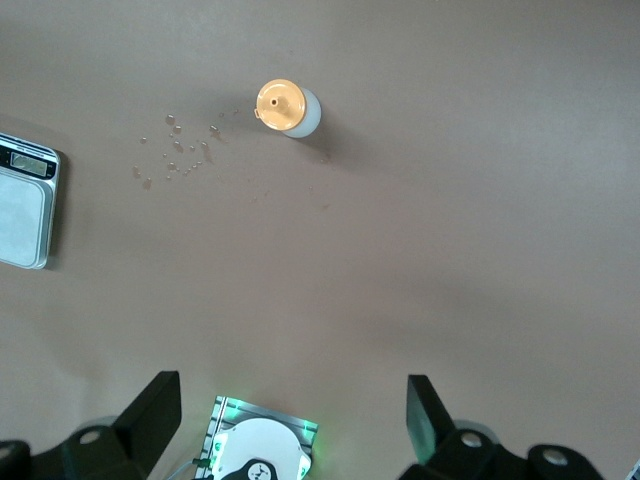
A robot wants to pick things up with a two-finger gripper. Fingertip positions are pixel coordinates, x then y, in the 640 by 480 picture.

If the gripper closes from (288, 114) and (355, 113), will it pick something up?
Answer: No

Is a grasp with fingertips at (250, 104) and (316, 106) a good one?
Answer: Yes

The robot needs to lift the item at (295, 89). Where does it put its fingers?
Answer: [[269, 136], [297, 74]]

